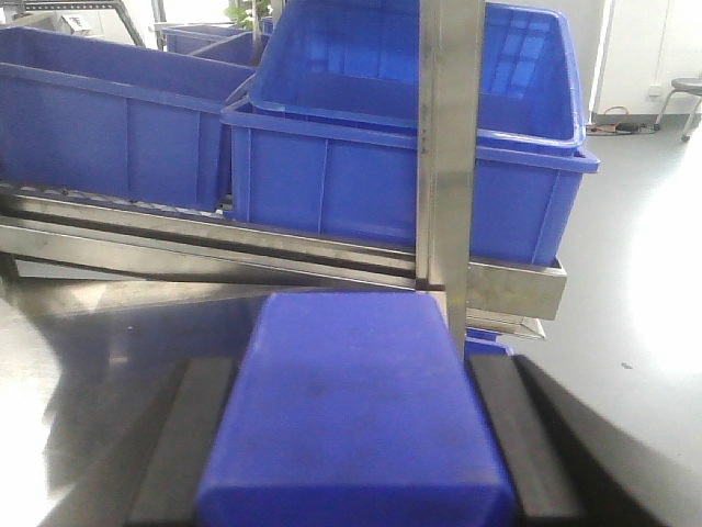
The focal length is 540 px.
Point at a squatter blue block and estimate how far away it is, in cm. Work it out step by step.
Position in the image: (354, 423)
Edges: (226, 410), (482, 410)
Size in pixels = 482 - 226 = 256 px
Physical size ≈ 4.2 cm
Distance = focal length * physical size / size in pixels = 540 * 4.2 / 256 = 8.9 cm
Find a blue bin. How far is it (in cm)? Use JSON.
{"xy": [103, 118], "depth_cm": 73.7}
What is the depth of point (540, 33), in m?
0.87
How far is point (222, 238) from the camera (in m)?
0.71
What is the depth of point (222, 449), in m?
0.08
